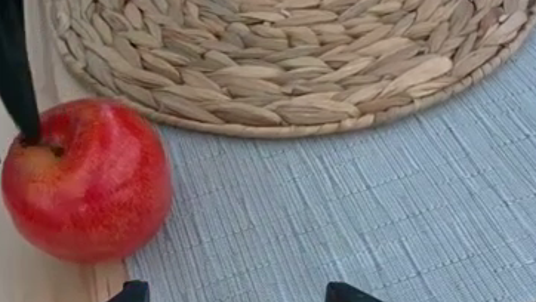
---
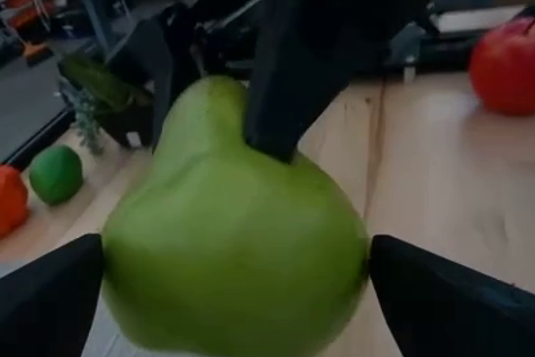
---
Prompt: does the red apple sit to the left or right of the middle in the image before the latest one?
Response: left

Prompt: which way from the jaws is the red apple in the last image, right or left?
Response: right

